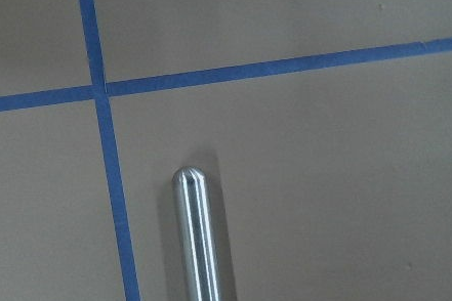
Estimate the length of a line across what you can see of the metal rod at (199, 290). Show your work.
Real span ≈ 2.2 cm
Opposite edges: (188, 292), (219, 288)
Span in the image = √((219 - 188)² + (292 - 288)²) = 31 px
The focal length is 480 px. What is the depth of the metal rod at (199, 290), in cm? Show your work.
Distance = focal length × real span / span in the image = 480 × 2.2 / 31 = 34.1 cm
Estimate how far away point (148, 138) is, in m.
0.331
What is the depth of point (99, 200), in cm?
33.1
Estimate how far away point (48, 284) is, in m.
0.331
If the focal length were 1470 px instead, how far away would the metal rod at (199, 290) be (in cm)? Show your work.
Distance = focal length × real span / span in the image = 1470 × 2.2 / 31 = 104.3 cm
